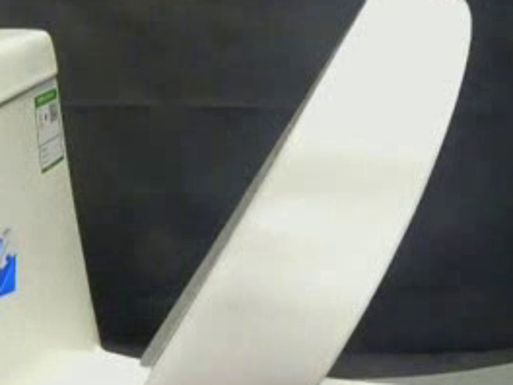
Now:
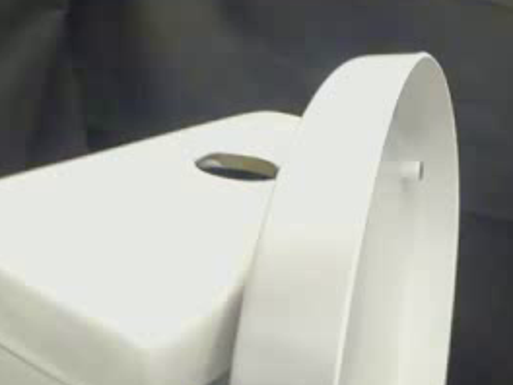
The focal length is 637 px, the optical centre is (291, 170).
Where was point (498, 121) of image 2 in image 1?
[250, 18]
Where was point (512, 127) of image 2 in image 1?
[265, 21]
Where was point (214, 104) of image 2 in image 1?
out of view
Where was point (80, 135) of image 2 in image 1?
out of view
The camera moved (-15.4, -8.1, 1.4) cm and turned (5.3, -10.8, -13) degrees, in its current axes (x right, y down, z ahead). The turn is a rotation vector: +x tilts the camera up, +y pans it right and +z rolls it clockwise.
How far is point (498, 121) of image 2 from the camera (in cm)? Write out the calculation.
Same point in image 1: (250, 18)
Lens distortion: too large to triangulate
Depth by eye ≈ 96.2 cm
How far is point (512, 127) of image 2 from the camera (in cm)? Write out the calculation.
Same point in image 1: (265, 21)
Lens distortion: too large to triangulate
Depth by eye ≈ 95.9 cm
